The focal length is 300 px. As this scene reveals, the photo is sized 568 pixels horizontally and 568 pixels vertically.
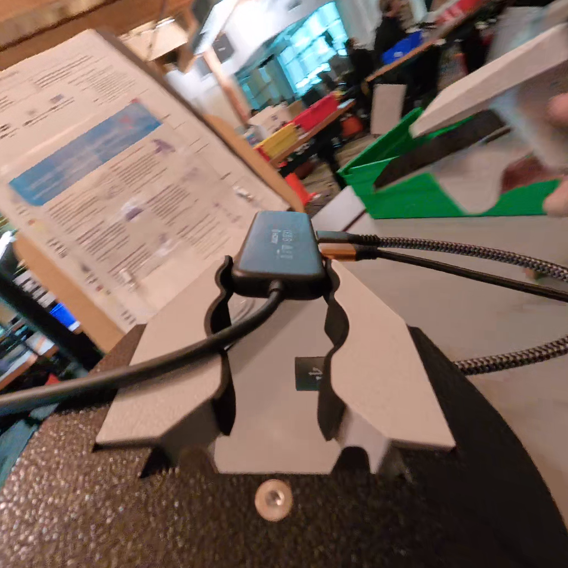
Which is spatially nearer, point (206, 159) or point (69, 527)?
point (69, 527)

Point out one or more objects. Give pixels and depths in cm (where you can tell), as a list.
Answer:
- printed board (92,152): 41.3 cm
- orange plug (339,254)
- grey table (519,420): 19.2 cm
- dark USB hub (279,249): 14.2 cm
- grey braided cable (500,257)
- green bin (423,202): 43.3 cm

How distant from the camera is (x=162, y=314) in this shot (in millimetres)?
97

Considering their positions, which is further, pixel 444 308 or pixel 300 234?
pixel 444 308

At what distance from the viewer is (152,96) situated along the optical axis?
0.458 m

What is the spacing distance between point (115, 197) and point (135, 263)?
9.7 centimetres

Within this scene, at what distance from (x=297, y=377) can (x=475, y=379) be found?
0.536ft

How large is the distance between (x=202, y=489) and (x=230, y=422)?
2.7 cm

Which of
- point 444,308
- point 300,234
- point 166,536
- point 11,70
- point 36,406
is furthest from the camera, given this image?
point 11,70

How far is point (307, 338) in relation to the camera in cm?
37.3

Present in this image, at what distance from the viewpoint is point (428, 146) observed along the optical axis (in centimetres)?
20.9

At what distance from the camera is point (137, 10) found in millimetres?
4630

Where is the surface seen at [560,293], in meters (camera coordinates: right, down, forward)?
(0.146, 0.006, 0.164)

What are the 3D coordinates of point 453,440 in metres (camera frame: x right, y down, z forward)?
(0.035, 0.033, 0.063)

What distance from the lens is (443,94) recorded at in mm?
145

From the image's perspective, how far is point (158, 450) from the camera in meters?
0.060

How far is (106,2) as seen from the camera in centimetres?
439.0

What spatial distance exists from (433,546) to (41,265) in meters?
0.457
